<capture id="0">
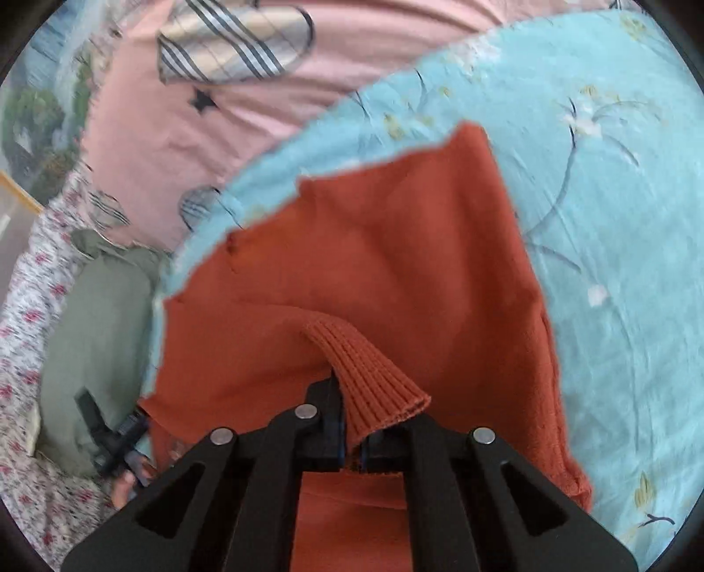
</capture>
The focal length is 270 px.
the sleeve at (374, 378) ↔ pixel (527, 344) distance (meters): 0.066
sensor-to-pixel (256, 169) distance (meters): 0.328
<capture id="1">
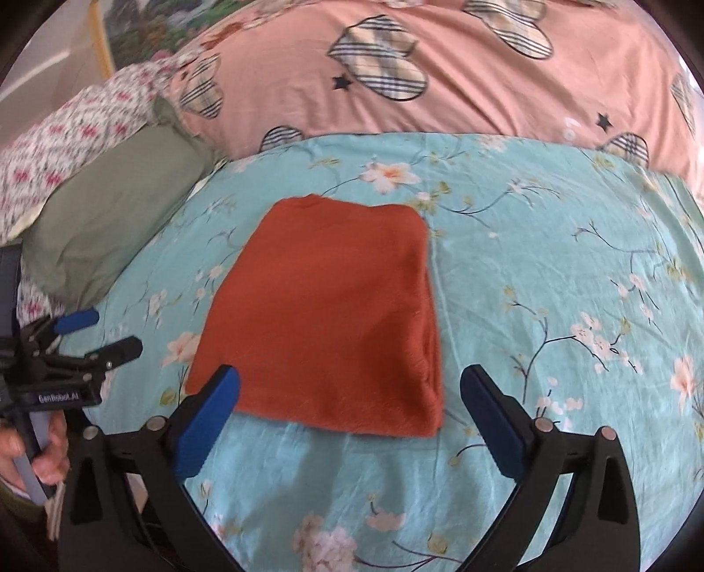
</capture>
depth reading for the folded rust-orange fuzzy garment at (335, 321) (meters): 0.237
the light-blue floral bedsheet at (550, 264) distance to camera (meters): 0.241
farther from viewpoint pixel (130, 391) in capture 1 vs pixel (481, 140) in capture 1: pixel (481, 140) in capture 1
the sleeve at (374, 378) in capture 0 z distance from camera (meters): 0.090
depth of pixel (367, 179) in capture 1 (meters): 0.439
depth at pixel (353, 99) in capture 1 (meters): 0.449
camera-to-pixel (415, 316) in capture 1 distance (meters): 0.212
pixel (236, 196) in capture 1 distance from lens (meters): 0.516
